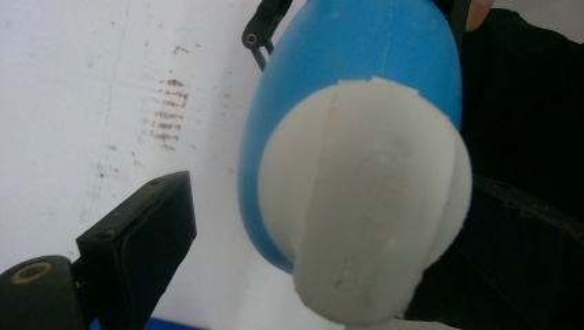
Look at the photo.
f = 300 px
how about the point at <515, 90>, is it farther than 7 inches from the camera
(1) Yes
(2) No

1

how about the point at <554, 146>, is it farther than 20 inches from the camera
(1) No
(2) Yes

1

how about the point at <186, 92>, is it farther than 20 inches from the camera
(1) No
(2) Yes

1

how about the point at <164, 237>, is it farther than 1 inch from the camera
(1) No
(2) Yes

2

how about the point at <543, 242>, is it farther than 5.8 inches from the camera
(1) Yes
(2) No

2

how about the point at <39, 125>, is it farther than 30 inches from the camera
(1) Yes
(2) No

2

